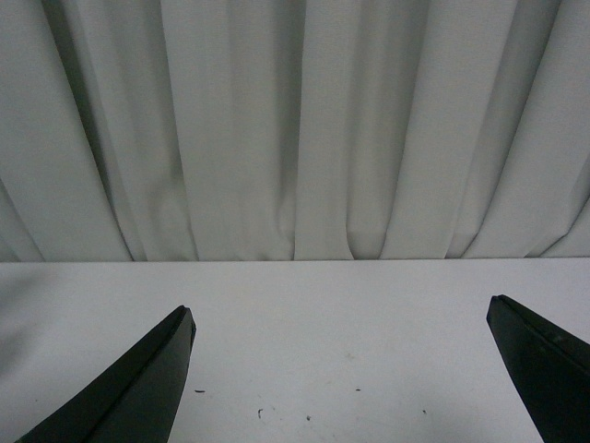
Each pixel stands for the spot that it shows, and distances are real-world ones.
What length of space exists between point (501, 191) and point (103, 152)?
51.4cm

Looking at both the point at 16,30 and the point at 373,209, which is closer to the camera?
the point at 16,30

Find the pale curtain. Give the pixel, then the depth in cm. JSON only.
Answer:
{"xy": [295, 129], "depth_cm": 44.4}

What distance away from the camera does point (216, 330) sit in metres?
0.444

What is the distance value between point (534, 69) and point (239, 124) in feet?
1.091

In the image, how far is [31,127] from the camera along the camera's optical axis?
0.426 m

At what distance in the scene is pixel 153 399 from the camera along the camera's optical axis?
0.081 metres

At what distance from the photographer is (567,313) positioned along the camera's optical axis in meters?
0.466

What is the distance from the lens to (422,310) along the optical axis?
471 millimetres

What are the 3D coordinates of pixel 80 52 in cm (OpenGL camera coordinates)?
(-24.6, 19.9, -41.6)

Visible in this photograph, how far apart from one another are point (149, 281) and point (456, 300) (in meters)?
0.424

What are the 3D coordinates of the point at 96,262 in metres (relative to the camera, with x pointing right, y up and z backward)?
(-0.304, -0.056, -0.557)

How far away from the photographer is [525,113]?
1.365ft

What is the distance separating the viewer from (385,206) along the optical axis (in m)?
0.499

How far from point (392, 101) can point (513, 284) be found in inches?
12.19

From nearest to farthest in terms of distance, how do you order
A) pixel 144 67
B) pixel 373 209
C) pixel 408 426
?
pixel 408 426, pixel 144 67, pixel 373 209

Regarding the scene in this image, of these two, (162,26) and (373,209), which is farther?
(373,209)

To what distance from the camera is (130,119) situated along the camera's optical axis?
417 millimetres
